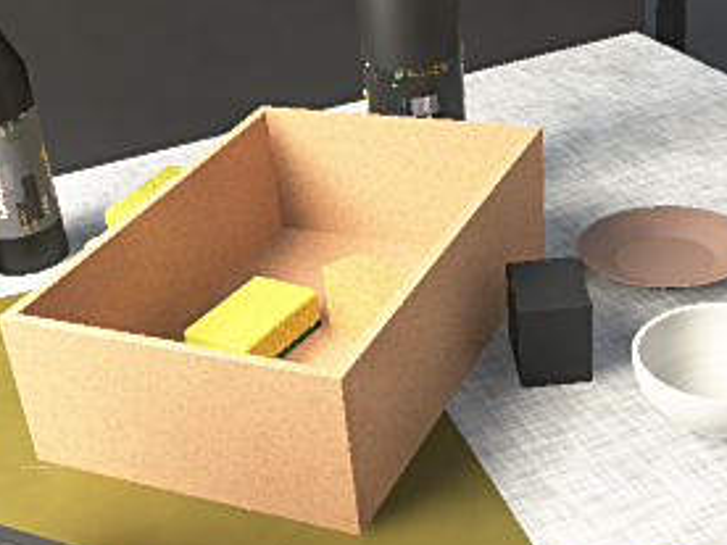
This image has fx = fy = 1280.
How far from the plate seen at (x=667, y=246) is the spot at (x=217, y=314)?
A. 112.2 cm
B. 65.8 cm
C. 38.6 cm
C
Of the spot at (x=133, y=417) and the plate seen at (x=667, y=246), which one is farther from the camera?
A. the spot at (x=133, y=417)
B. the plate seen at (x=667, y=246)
B
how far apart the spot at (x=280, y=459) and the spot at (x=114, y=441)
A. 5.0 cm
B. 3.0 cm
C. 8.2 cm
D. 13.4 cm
D
